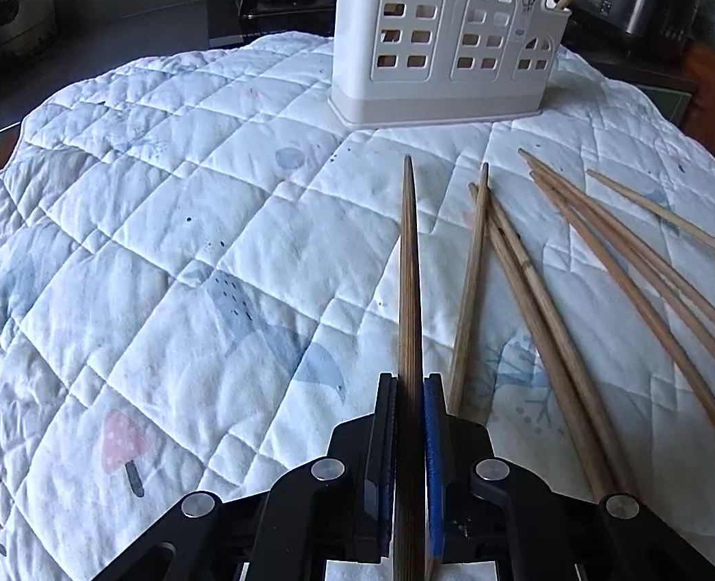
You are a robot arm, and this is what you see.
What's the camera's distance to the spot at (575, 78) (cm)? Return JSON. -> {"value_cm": 42.7}
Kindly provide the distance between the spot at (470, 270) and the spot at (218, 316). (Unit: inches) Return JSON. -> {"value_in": 4.8}
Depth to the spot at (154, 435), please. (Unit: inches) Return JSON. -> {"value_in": 5.7}
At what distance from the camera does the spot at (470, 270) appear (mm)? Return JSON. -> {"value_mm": 200}
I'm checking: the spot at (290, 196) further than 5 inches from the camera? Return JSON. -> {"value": true}
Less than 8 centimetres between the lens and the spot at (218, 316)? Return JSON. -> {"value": false}
